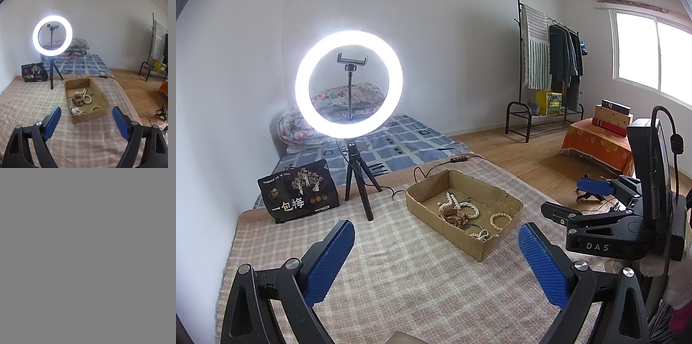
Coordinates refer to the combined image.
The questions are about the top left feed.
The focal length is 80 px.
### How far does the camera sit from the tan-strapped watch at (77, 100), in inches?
approx. 16.4 in

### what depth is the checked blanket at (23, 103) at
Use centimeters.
approx. 36.2 cm

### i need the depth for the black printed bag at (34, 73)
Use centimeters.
approx. 54.1 cm

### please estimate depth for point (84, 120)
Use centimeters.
approx. 30.6 cm

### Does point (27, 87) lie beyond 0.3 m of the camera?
yes

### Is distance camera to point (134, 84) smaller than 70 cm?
no

